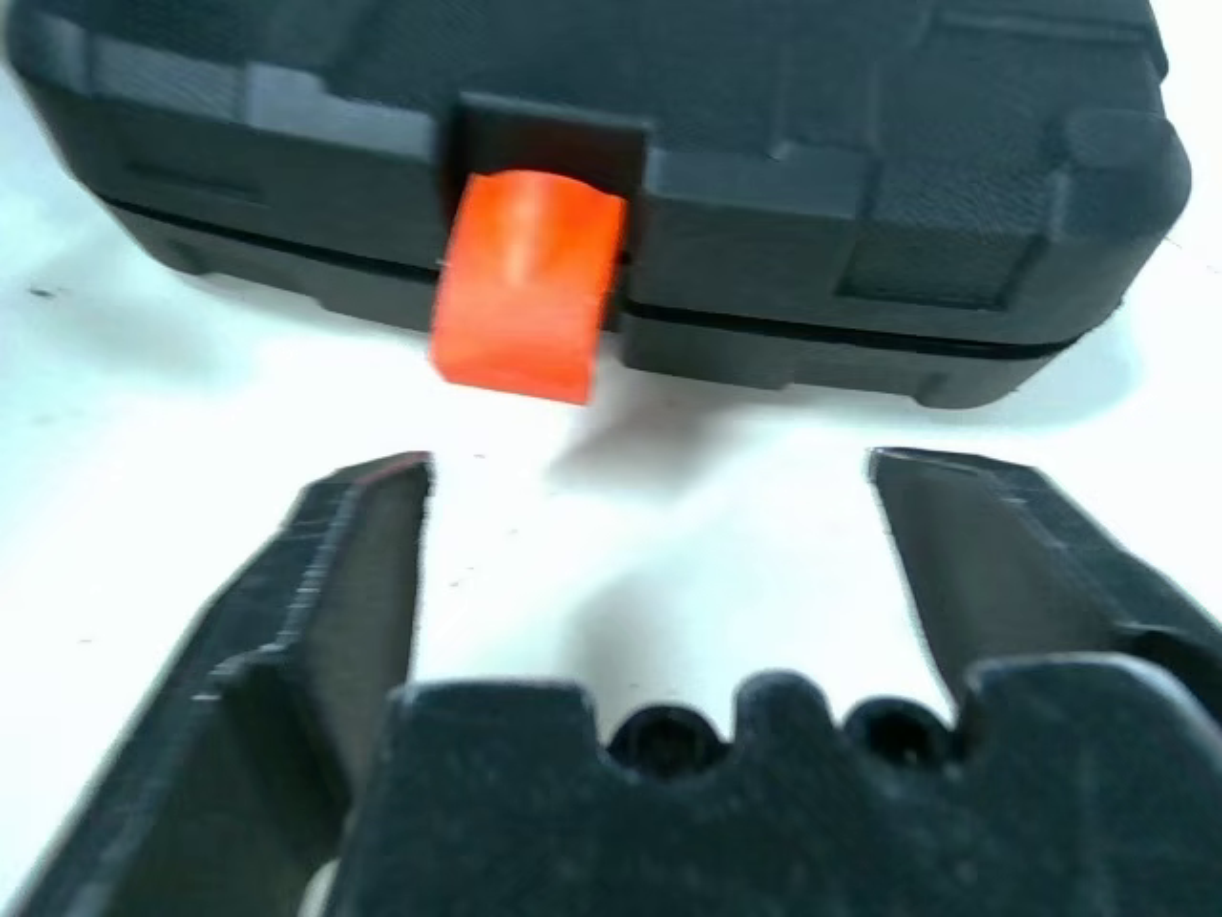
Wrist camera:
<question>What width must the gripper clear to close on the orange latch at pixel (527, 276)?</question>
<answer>About 2.9 centimetres</answer>
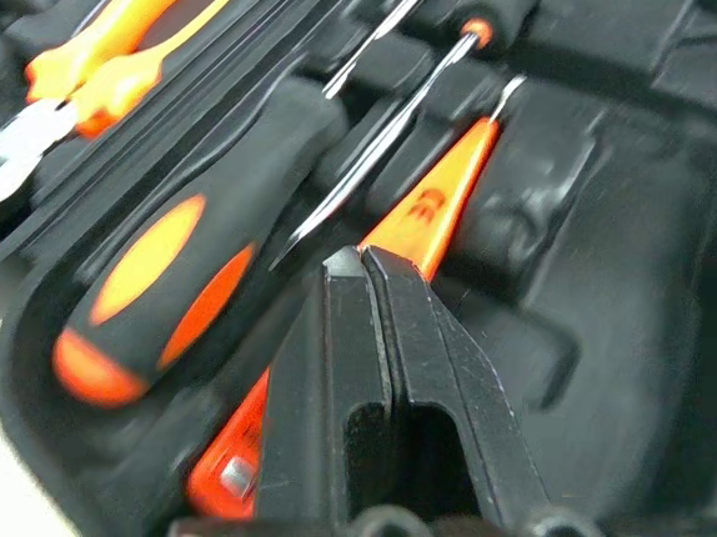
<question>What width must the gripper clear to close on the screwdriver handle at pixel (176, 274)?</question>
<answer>About 2.4 centimetres</answer>
